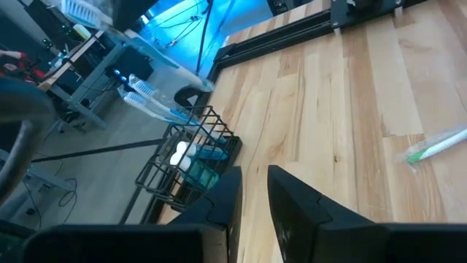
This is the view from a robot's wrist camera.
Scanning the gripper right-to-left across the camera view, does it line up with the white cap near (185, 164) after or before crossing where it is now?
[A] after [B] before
A
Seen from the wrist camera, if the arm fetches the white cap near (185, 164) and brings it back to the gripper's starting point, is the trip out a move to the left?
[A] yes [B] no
A
